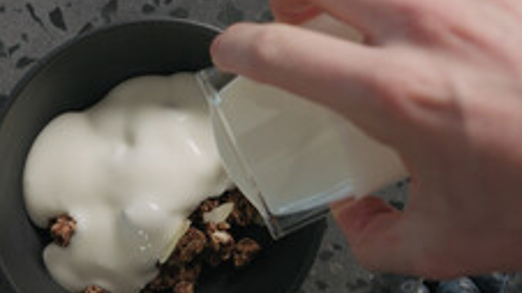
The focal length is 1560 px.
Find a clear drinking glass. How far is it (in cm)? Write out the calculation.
Pixel: (294, 146)
Edges: (197, 77), (366, 194)
Size in the image = √((366 - 197)² + (194 - 77)²) = 206 px
True size ≈ 7.9 cm
Depth = focal length · true size / size in the image = 1560 · 7.9 / 206 = 59.8 cm
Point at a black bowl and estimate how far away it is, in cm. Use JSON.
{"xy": [24, 241], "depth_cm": 69.7}
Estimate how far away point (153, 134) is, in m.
0.691
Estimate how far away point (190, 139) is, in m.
0.692
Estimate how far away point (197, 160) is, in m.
0.689
